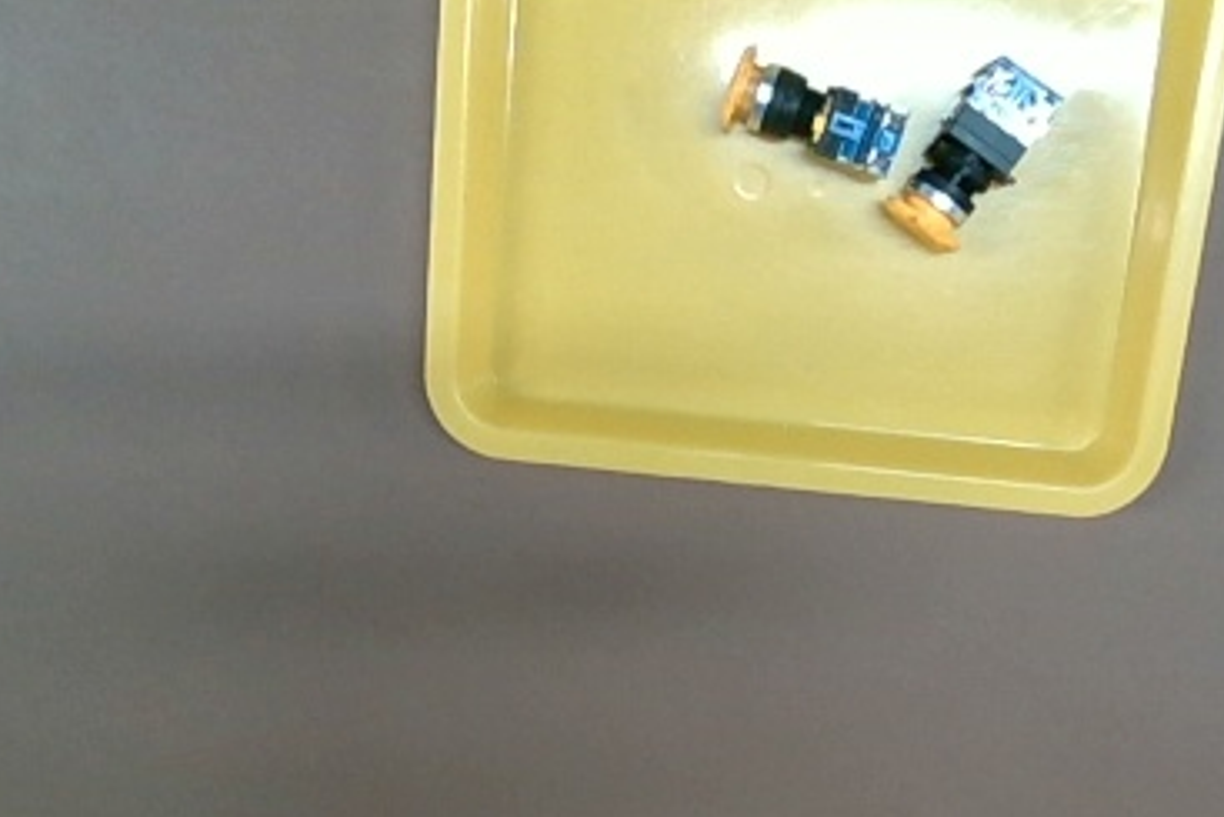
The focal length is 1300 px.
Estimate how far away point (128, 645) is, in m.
0.635
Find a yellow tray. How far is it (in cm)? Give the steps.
Position in the image: (668, 295)
Edge pixels: (437, 135), (1204, 213)
Size in the image = √((1204 − 437)² + (213 − 135)²) = 771 px
True size ≈ 32.8 cm
Depth = focal length × true size / size in the image = 1300 × 32.8 / 771 = 55.3 cm
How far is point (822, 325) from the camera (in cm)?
59.1
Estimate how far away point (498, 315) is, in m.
0.592
